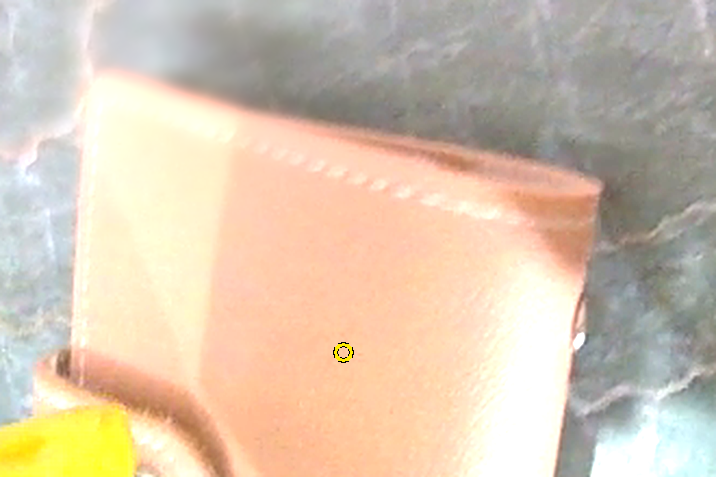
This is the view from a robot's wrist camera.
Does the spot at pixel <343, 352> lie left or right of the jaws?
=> Left
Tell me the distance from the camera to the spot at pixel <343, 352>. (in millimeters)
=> About 97 millimetres
